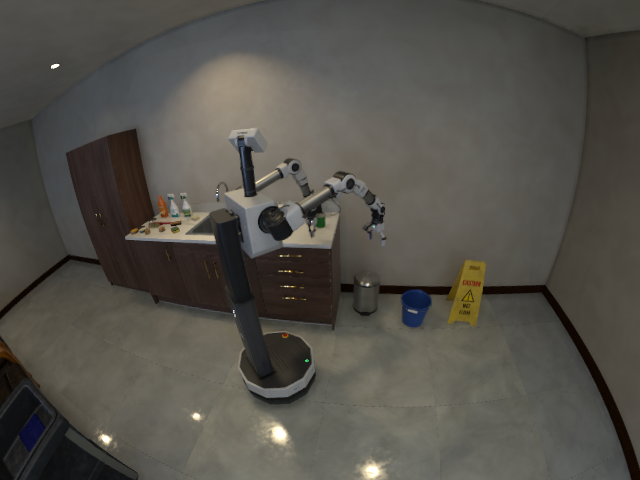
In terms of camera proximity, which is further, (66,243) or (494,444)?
(66,243)

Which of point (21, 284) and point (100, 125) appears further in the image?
point (21, 284)

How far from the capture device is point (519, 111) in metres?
1.672

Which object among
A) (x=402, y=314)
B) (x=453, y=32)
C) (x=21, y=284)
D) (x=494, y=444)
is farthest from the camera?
(x=21, y=284)

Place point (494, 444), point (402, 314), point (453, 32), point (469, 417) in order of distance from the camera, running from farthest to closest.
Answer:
point (402, 314) > point (453, 32) > point (469, 417) > point (494, 444)

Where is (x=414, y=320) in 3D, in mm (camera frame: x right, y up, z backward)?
(844, -719, -2217)

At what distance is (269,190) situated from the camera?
7.966ft

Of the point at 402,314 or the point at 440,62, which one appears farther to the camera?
the point at 402,314

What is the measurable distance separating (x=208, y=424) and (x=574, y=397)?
2.906m

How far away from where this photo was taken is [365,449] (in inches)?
52.15

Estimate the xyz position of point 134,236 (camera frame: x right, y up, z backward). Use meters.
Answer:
(-1.847, 0.035, -2.223)

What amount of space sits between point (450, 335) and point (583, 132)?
95.96 inches

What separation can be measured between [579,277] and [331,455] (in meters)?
2.732

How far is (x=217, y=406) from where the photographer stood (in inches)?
63.99

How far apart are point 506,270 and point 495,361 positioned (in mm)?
1066

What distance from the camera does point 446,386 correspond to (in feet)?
5.482

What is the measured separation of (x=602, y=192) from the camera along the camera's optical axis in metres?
1.413

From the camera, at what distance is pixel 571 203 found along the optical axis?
1.893 meters

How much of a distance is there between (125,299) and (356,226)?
2.975 m

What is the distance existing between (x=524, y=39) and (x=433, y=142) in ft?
4.520

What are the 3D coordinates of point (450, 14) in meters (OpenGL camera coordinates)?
(1.049, 1.813, -1.425)

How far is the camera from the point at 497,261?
2.358 meters

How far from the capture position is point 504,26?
4.408 feet
